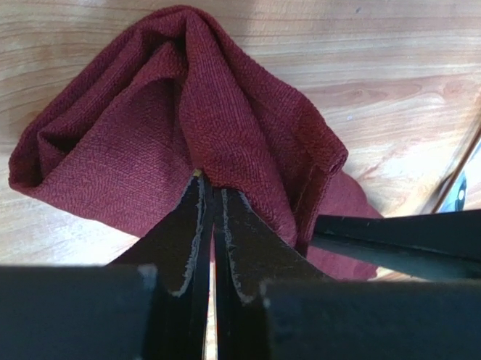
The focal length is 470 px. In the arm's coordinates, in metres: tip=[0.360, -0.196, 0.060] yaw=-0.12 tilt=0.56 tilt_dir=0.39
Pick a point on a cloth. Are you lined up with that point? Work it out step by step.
Cloth: pixel (111, 137)
Where the gripper would land: (179, 138)
Gap right in the image ≈ -0.024 m
Gap up in the image ≈ 0.009 m
Image right, in the arm's axes = (cos(yaw), sin(yaw)) = (cos(-0.12), sin(-0.12)) = (0.993, -0.120)
Image up, in the arm's axes = (-sin(yaw), cos(yaw)) = (0.120, 0.993)
Move = gap right · image right + gap up · image up = -0.024 · (0.993, -0.120) + 0.009 · (0.120, 0.993) = (-0.023, 0.012) m
Target = tip + move = (0.360, -0.196) + (-0.023, 0.012) = (0.337, -0.184) m
Length of the move = √((-0.023)² + 0.012²) = 0.026 m
Lined up (within 0.02 m)? 0.026 ≥ 0.02, so no
